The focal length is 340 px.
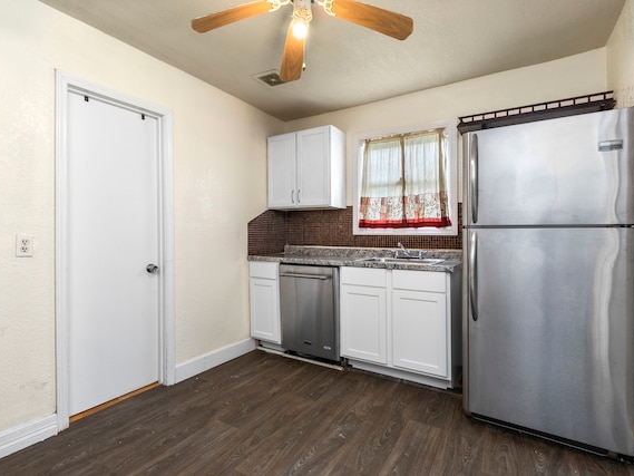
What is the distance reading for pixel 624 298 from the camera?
172cm

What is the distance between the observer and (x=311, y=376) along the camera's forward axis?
111 inches

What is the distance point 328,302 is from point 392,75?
78.9 inches

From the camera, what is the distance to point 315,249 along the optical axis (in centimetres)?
380

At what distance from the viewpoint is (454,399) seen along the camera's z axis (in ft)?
8.00

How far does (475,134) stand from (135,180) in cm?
234

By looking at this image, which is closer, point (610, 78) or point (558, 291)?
point (558, 291)

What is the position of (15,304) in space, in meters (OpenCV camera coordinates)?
(-1.65, 0.37, 1.83)

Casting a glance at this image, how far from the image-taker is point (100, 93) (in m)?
2.22

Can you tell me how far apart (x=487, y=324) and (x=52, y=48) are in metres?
3.04

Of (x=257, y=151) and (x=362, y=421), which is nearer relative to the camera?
(x=362, y=421)

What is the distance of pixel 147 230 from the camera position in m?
2.58

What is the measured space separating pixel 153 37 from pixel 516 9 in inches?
90.5

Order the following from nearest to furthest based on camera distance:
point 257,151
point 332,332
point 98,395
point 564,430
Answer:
point 564,430 → point 98,395 → point 332,332 → point 257,151

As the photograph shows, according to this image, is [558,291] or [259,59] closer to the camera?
[558,291]

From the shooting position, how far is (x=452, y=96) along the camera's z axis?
3.06m

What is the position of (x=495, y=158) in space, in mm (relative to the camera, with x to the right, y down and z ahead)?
(1038, -462, 2009)

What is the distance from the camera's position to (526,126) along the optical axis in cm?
192

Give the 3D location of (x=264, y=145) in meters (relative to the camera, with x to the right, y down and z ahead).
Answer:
(-0.58, -1.01, 3.73)

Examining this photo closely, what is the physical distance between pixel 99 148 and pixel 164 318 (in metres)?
1.31

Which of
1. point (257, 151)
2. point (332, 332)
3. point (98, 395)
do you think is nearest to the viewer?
point (98, 395)

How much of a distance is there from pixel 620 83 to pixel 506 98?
29.7 inches

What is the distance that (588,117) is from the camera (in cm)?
178
